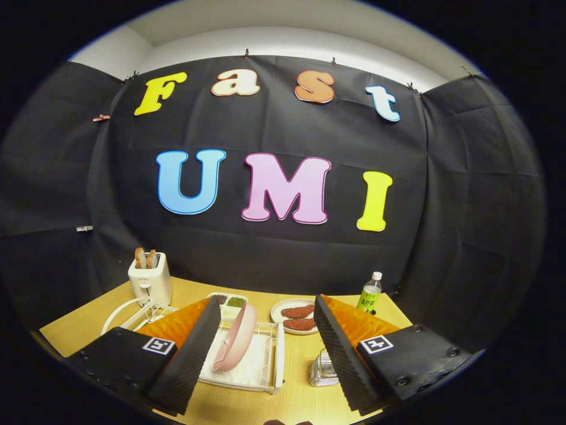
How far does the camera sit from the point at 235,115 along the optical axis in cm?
74.1

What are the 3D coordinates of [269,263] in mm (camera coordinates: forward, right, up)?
(803, -58, -251)

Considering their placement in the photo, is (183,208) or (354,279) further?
(354,279)

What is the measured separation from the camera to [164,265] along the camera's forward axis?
1.851 ft

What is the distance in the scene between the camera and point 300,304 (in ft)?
2.06

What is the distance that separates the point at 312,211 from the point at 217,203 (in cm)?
39.9

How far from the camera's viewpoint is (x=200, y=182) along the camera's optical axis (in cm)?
75.4

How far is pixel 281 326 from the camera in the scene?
377mm

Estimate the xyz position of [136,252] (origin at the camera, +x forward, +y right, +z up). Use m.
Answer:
(0.504, -0.496, -0.153)

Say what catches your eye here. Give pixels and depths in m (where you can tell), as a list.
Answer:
- white wire stand (133,313)
- light wooden table (295,395)
- green label (367,298): 0.501 m
- pale pink round plate (236,342)
- small silvery ribbed container (323,370)
- white plastic dish rack (257,369)

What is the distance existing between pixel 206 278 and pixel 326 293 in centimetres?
57.8

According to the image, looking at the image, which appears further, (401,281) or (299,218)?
(401,281)

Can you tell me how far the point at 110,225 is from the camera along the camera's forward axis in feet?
2.35

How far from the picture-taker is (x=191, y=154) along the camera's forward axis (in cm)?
73.9

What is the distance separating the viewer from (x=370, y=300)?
0.49 m

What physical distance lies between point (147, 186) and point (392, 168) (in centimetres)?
116.7

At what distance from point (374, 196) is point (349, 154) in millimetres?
246

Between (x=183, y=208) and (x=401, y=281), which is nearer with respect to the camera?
(x=183, y=208)
